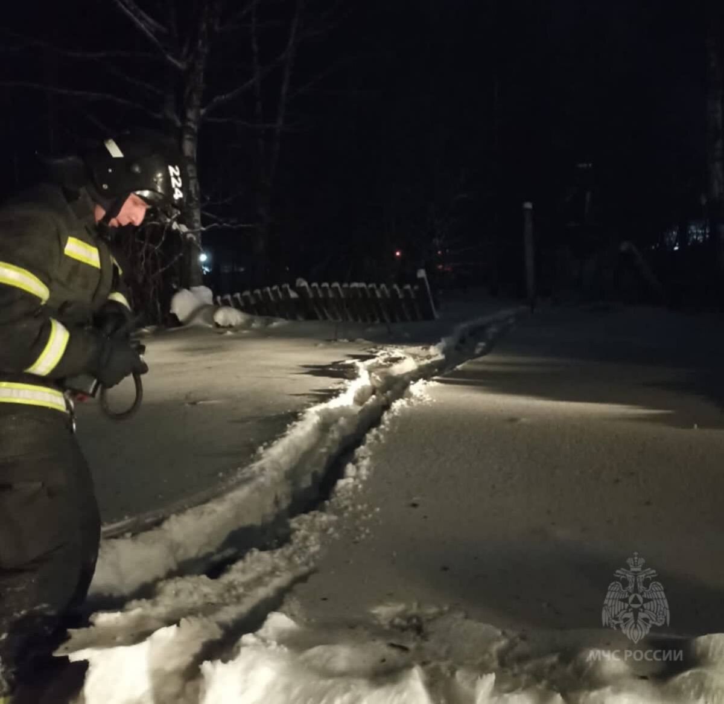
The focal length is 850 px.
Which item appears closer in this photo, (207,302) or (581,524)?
(581,524)

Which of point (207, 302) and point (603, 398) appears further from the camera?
point (207, 302)

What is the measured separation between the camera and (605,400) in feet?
26.9

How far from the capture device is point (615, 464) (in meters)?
5.82

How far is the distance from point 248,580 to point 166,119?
15.5 metres

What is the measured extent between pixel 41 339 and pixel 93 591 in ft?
5.31

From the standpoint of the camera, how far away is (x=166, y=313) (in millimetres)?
17953

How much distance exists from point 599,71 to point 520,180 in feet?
16.1

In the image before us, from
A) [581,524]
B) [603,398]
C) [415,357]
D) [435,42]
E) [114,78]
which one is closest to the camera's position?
[581,524]

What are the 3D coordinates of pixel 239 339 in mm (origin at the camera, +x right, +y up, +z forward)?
(-2007, 213, 13922)

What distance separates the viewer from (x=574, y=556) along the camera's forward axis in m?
4.23

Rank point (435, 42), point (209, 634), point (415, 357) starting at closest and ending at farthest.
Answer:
point (209, 634) → point (415, 357) → point (435, 42)

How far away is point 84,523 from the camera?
310 centimetres

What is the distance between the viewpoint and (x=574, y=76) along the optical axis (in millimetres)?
32375

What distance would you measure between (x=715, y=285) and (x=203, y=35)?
41.3 ft

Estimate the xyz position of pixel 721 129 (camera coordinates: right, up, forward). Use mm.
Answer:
(9395, 5804, 22125)

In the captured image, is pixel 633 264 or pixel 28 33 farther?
pixel 633 264

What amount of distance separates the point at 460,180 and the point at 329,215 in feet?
17.4

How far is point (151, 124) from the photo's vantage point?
21.1 metres

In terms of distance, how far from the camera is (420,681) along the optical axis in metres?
2.81

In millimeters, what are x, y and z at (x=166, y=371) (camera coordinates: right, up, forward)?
(-2371, -230, 10266)

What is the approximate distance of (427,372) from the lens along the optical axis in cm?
1073

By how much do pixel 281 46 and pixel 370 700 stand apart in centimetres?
2297
